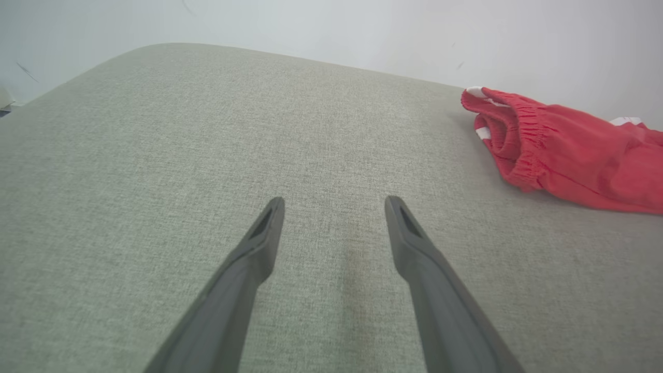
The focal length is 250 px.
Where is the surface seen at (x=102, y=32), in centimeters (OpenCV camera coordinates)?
(-50.6, -36.3, 51.3)

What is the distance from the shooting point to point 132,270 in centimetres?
13.2

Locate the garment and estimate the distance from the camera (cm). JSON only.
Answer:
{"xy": [559, 150], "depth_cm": 19.2}

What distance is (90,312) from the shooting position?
11.8 cm

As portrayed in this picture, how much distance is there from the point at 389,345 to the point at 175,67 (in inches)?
14.07

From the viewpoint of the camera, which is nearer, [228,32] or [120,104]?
[120,104]

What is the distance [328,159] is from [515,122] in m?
0.163

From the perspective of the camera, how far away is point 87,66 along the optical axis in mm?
560

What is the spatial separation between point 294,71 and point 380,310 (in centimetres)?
30.0

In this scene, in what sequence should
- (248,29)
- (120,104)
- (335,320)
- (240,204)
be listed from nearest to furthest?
(335,320), (240,204), (120,104), (248,29)

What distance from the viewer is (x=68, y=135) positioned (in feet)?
0.624

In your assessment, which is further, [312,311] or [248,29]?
[248,29]

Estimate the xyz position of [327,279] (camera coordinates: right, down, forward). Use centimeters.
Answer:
(-0.3, 4.7, 14.2)

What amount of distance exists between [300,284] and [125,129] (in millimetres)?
195

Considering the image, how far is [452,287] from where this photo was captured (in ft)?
0.214

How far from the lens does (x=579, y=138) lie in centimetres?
19.1

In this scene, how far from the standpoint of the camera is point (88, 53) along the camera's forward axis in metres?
0.541

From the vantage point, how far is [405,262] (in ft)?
0.268
